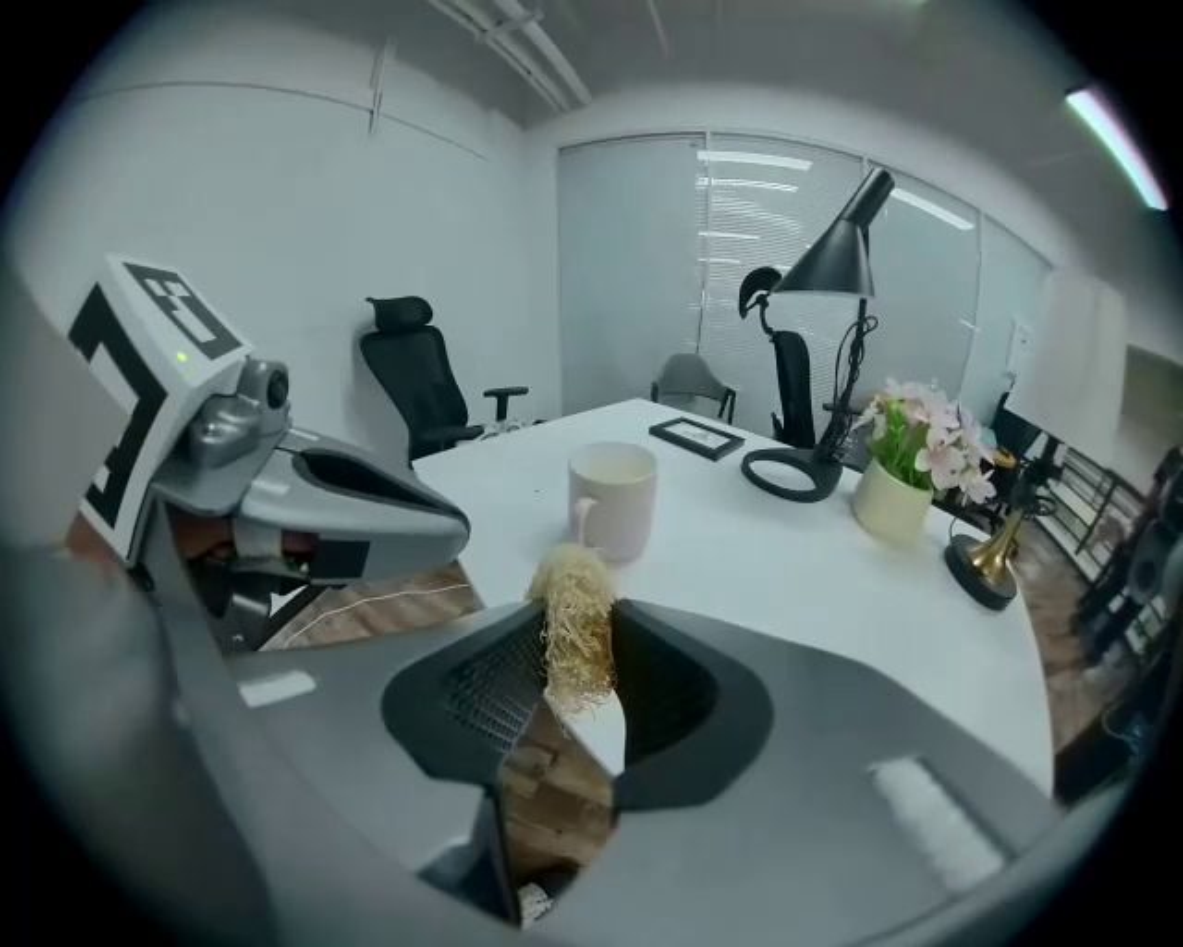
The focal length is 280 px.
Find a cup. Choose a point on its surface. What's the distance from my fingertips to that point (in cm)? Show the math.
Where the fingertips would meet: pixel (570, 596), depth ≈ 10.7 cm
Cup: pixel (625, 485), depth ≈ 22.7 cm
Ahead = object depth − fingertip depth = 22.7 − 10.7 = 12.0 cm
Right of the fingertips ≈ 3.8 cm
Down from the fingertips ≈ -3.6 cm
Total distance = √(ahead² + right² + down²) = √(12.0² + 3.8² + (-3.6)²) = 13.1 cm
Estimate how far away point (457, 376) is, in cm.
153.2
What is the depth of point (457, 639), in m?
0.07
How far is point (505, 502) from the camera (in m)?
0.35
